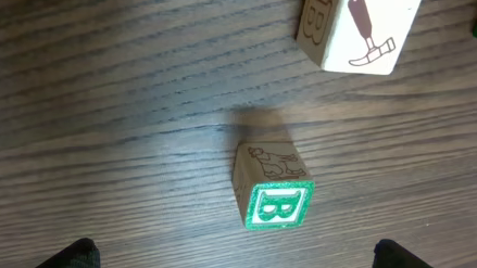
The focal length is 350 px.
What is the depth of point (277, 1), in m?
0.141
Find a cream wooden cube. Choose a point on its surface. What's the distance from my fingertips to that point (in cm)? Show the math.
Where the fingertips would meet: pixel (227, 259), depth ~ 9.5 cm
Cream wooden cube: pixel (361, 9), depth ~ 11.7 cm
Ahead = object depth - fingertip depth = 11.7 - 9.5 = 2.2 cm
Right of the fingertips ~ 4.4 cm
Down from the fingertips ~ -7.6 cm
Distance = sqrt(ahead**2 + right**2 + down**2) = sqrt(2.2**2 + 4.4**2 + (-7.6)**2) = 9.1 cm
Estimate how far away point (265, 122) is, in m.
0.172
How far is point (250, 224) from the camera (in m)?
0.166
